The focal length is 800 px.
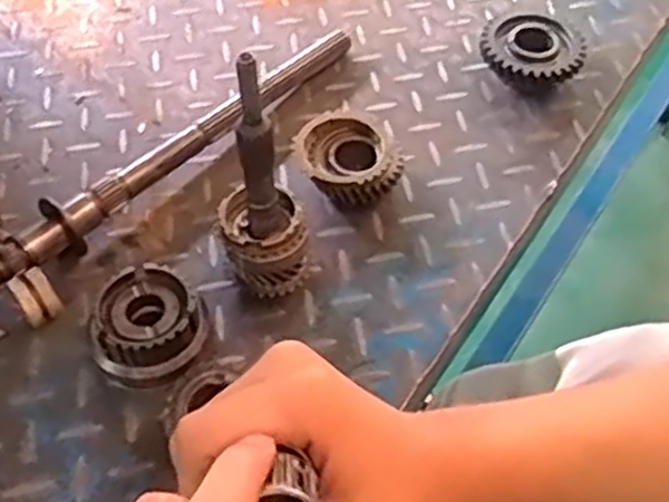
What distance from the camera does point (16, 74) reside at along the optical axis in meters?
0.626

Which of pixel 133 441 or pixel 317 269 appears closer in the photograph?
pixel 133 441

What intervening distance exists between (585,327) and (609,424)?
1043mm

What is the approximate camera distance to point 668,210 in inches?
56.05

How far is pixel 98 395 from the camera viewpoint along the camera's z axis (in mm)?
466

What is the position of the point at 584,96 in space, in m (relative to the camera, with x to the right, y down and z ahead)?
(0.195, -0.120, 0.622)

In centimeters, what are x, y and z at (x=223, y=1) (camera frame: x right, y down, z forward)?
(-9.4, -21.2, 68.1)

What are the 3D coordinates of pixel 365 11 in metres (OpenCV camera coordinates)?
(0.026, -0.201, 0.675)

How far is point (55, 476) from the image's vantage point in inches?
17.21

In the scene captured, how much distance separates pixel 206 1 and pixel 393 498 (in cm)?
50.9

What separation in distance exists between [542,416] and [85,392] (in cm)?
26.6

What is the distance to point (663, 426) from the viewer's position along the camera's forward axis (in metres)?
0.334

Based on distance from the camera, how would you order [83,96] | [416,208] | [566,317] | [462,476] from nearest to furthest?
[462,476] < [416,208] < [83,96] < [566,317]

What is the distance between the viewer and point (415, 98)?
24.54 inches

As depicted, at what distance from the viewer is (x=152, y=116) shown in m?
0.606

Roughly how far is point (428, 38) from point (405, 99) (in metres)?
0.074

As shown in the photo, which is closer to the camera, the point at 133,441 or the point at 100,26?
the point at 133,441

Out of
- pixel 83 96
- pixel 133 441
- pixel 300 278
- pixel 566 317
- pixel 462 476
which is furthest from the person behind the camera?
pixel 566 317

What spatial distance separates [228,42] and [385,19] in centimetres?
13.3

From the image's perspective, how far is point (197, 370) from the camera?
17.74 inches

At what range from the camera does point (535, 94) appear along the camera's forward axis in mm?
619

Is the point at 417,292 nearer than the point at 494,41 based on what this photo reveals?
Yes

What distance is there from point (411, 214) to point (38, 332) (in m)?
0.254
